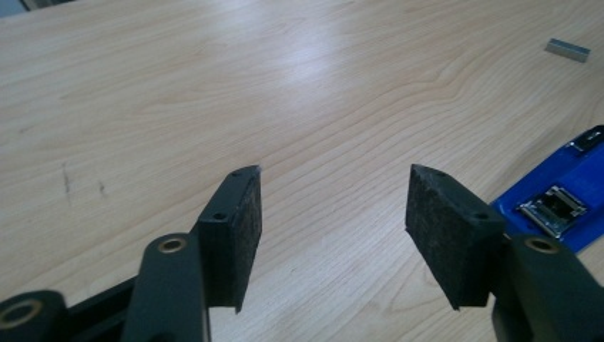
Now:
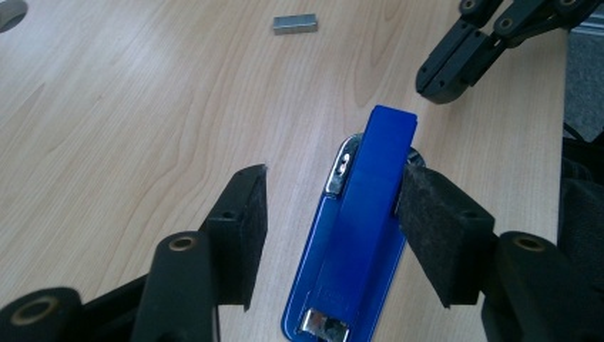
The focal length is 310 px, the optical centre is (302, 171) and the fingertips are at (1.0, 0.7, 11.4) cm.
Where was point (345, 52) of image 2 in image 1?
out of view
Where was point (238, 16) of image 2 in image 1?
[516, 27]
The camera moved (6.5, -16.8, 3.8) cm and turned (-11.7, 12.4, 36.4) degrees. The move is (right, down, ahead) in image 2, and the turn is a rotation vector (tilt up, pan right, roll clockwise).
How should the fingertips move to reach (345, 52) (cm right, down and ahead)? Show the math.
In image 1: out of view, so can't triangulate
Depth ≈ 24.8 cm
Right of the camera = (x - centre x) * depth / focal length = (345 - 302) * 24.8 / 310 = 3.4 cm
Down from the camera = (y - centre y) * depth / focal length = (52 - 171) * 24.8 / 310 = -9.5 cm
Offset = (right, down, depth) - fingertips = (3.4, -9.5, 24.8) - (1.0, 0.7, 11.4) = (2.4, -10.2, 13.4) cm
If I closed now, would that point be between the fingertips? no
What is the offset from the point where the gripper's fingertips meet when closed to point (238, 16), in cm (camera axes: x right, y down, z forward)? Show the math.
In image 1: (516, 27)
Lens distortion: small
Corrected for the turn = (516, 27) rotated by (11.7, -12.4, -36.4) degrees = (308, -129)
Disparity in y = -129 - 16 = -145 px
Pixels from centre = -129 - 171 = -300 px
Depth = (focal length * move down - pixels from centre * move ahead) / disparity = (310 * (-16.8) - (-300) * 3.8) / (-145) = (-5208 - (-1140)) / (-145) = -4068 / (-145) = 28.1 cm
Right of the camera = (x - centre x) * depth / focal length = (238 - 302) * 28.1 / 310 = -5.8 cm
Down from the camera = (y - centre y) * depth / focal length = (16 - 171) * 28.1 / 310 = -14.1 cm
Offset = (right, down, depth) - fingertips = (-5.8, -14.1, 28.1) - (1.0, 0.7, 11.4) = (-6.8, -14.8, 16.7) cm
If I closed now, would that point be between the fingertips? no
